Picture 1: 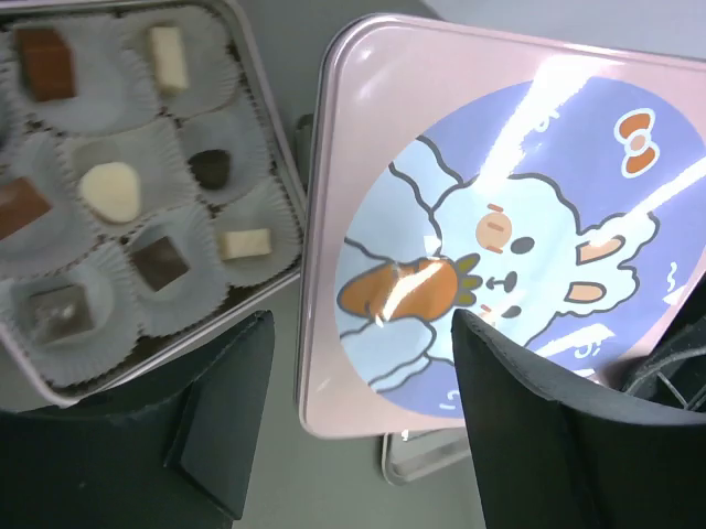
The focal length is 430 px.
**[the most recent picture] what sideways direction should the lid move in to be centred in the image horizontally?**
Left.

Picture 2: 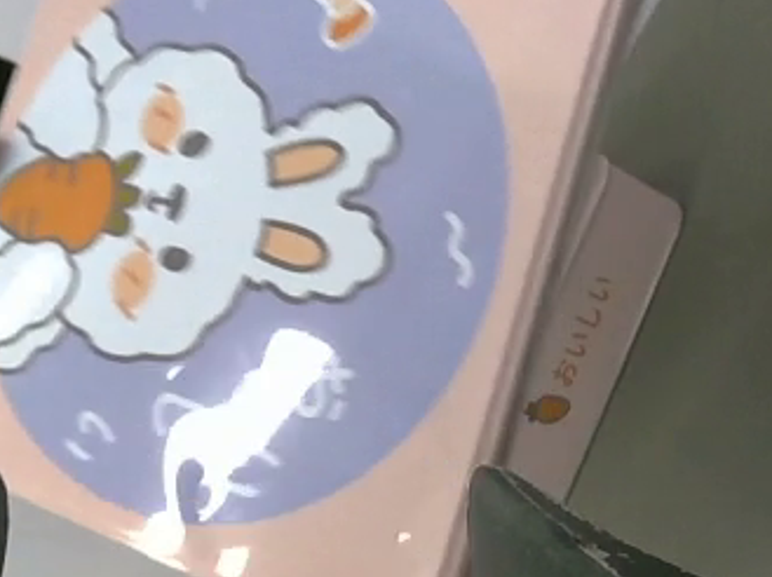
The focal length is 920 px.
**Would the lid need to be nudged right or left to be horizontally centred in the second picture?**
Right.

